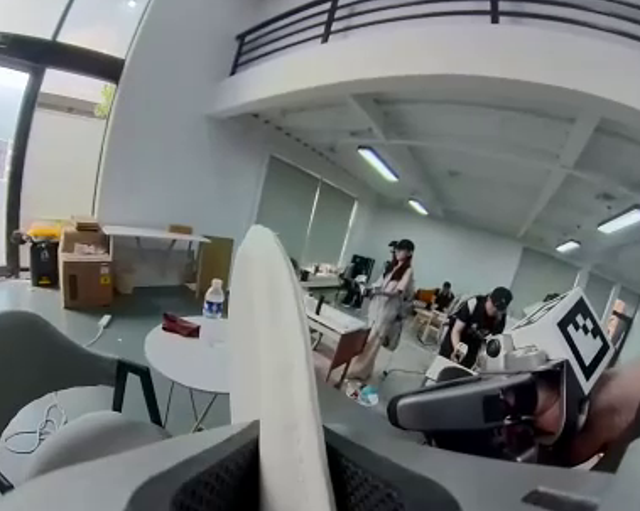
estimated 3D distance, pixel <428, 253> to pixel <144, 181>	18.5 feet
pixel <88, 317> depth (from camera)	5.4 feet
camera depth of pixel <274, 127>	12.9 feet
pixel <178, 282> depth beyond pixel <144, 311>	3.0 feet
